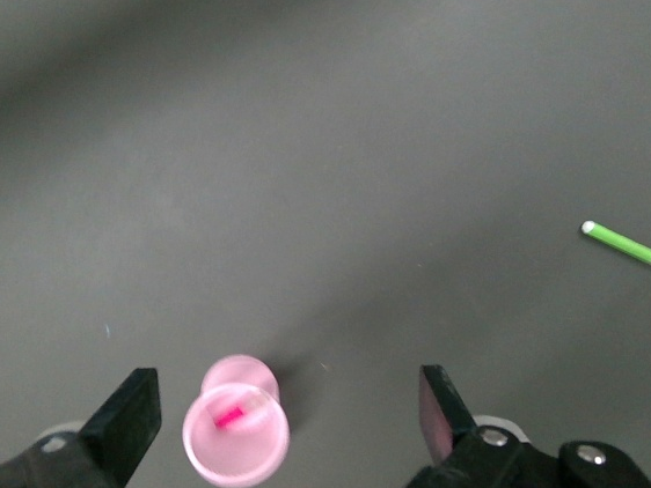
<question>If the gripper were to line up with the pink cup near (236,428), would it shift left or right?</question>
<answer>left</answer>
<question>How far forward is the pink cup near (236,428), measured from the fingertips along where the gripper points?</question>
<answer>approximately 29.1 cm</answer>
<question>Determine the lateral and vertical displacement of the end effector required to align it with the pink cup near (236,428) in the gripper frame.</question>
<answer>left by 7.6 cm and down by 17.7 cm</answer>
